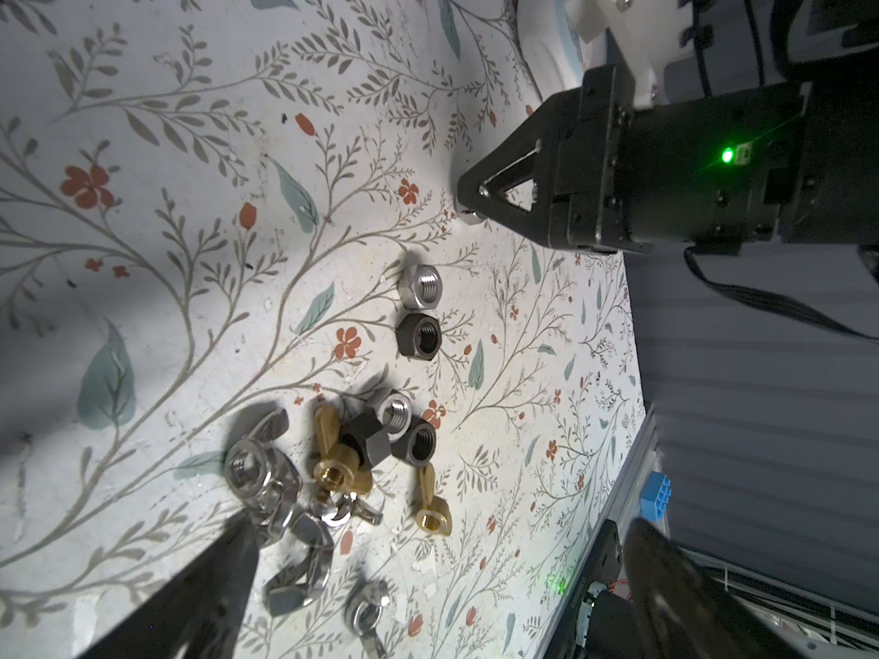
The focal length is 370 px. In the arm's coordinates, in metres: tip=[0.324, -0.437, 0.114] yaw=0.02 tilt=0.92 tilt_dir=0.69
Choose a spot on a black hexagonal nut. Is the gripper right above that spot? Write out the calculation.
Black hexagonal nut: at (364, 433)
Spot straight below the gripper: (287, 470)
Gap right in the picture ≈ 0.032 m
Gap up in the picture ≈ 0.010 m
Picture right, in the arm's axes = (cos(yaw), sin(yaw)) = (cos(0.02), sin(0.02)) = (1.000, 0.020)
Picture up, in the arm's axes = (-sin(yaw), cos(yaw)) = (-0.020, 1.000)
Move = gap right × picture right + gap up × picture up = 0.032 × (1.000, 0.020) + 0.010 × (-0.020, 1.000) = (0.032, 0.011) m
New position = tip + move = (0.324, -0.437) + (0.032, 0.011) = (0.356, -0.426) m
Length of the move = √(0.032² + 0.011²) = 0.034 m
Lined up (within 0.02 m)? 0.034 ≥ 0.02, so no
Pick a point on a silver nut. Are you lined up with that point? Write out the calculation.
Silver nut: at (419, 282)
Spot straight below the gripper: (287, 470)
Gap right in the picture ≈ 0.075 m
Gap up in the picture ≈ 0.082 m
Picture right, in the arm's axes = (cos(yaw), sin(yaw)) = (cos(0.02), sin(0.02)) = (1.000, 0.020)
Picture up, in the arm's axes = (-sin(yaw), cos(yaw)) = (-0.020, 1.000)
Move = gap right × picture right + gap up × picture up = 0.075 × (1.000, 0.020) + 0.082 × (-0.020, 1.000) = (0.073, 0.084) m
New position = tip + move = (0.324, -0.437) + (0.073, 0.084) = (0.397, -0.353) m
Length of the move = √(0.073² + 0.084²) = 0.111 m
Lined up (within 0.02 m)? 0.111 ≥ 0.02, so no
